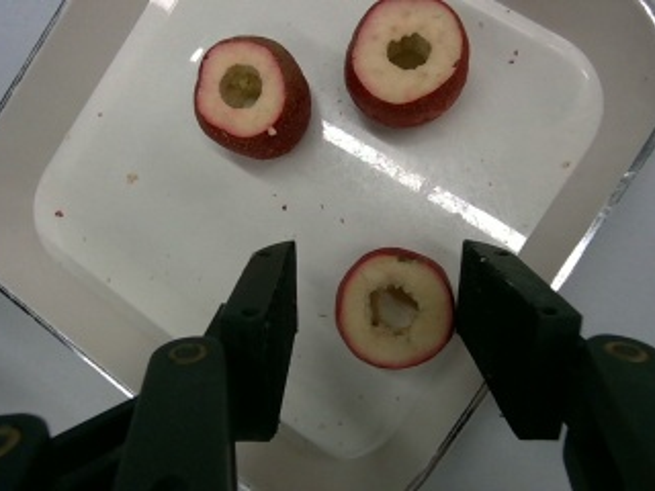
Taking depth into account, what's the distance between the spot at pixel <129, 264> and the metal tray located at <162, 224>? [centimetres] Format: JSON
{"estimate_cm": 1.6}
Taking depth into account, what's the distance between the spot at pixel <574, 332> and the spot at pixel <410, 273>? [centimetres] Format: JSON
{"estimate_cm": 4.3}
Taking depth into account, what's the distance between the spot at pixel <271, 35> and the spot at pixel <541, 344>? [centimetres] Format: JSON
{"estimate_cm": 11.3}
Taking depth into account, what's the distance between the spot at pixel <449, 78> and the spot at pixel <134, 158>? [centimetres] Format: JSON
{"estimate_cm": 9.5}
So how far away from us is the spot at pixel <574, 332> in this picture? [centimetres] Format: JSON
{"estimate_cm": 6.4}
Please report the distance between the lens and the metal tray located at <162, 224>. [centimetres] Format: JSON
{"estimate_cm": 13.5}
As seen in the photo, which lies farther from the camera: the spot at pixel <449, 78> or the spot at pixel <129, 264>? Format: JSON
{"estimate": "spot at pixel <129, 264>"}
